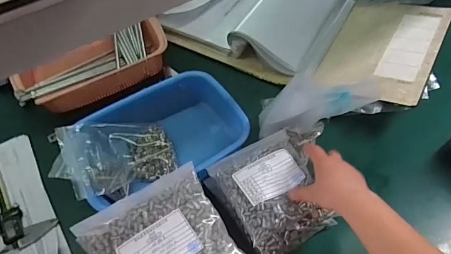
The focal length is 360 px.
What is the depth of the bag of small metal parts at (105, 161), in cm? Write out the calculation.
Opposite edges: (52, 164), (177, 164)
Physical size ~ 21.2 cm
Apparent size = 177 - 52 = 125 px
Depth = focal length * physical size / apparent size = 360 * 21.2 / 125 = 61.1 cm
